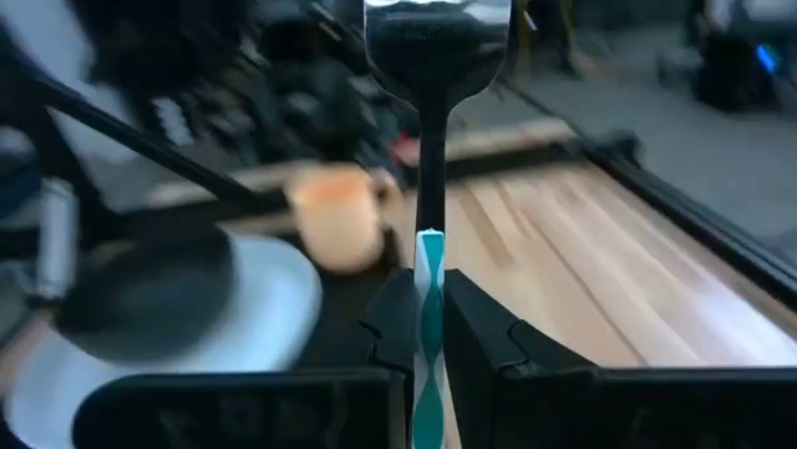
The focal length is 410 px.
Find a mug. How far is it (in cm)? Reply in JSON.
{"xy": [333, 200], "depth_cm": 41.0}
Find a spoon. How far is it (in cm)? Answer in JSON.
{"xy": [436, 41], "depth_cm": 10.4}
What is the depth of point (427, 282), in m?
0.096
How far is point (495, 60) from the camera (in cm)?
10.4
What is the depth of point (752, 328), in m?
0.310
